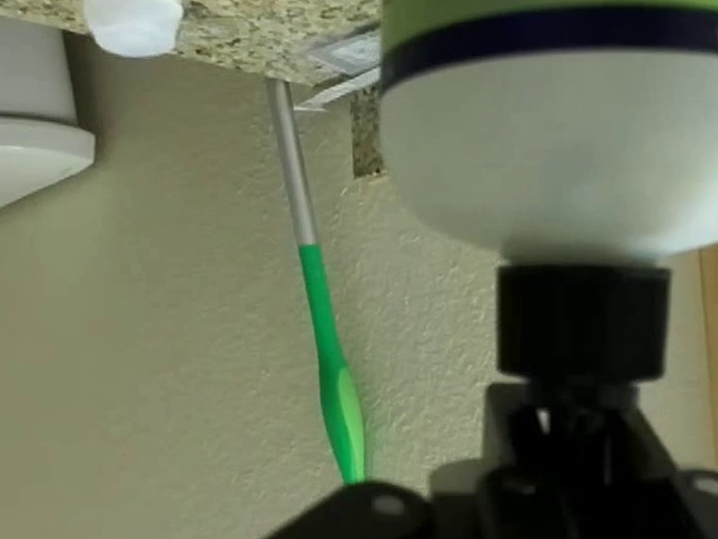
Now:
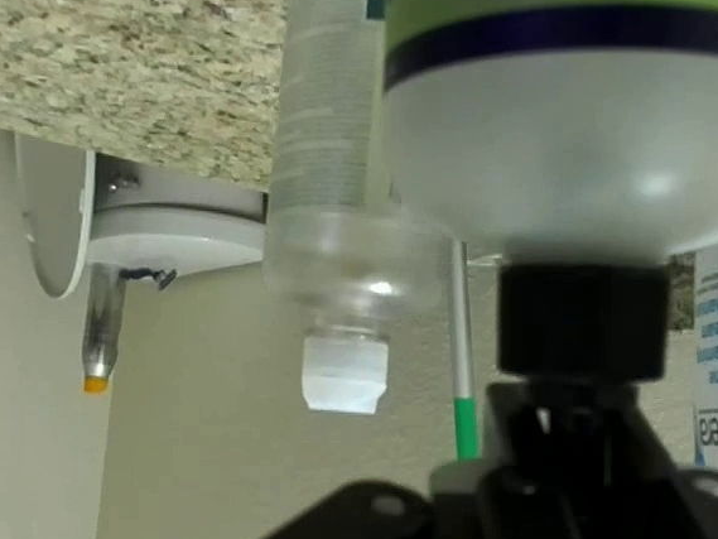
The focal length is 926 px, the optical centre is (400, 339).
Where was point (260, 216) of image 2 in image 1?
[81, 121]
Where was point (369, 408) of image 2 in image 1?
[167, 40]
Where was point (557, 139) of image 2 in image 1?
moved
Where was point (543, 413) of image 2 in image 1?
on the gripper
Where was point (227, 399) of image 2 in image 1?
[68, 322]
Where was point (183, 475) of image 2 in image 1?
[33, 413]
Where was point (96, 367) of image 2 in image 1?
out of view
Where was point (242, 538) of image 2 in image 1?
[105, 460]
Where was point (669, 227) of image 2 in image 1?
moved
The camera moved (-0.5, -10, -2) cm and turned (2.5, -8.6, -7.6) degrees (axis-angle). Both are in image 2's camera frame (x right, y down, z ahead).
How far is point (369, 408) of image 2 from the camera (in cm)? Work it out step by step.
Match in image 1: (167, 40)
Lens distortion: small
With the camera's turn undone = (167, 40) rotated by (-2.5, 8.6, 7.6) degrees = (349, 72)
Disparity in y = 72 - 408 = -336 px
Pixels from centre = 72 - 339 = -267 px
Depth = (focal length × move down - pixels from centre × move ahead) / disparity = (926 × (-10) - (-267) × (-2)) / (-336) = (-9260 - 534) / (-336) = -9794 / (-336) = 29.1 cm
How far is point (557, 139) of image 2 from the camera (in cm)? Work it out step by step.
Match in image 1: it moved, so can't triangulate
Estimated depth ≈ 12.6 cm
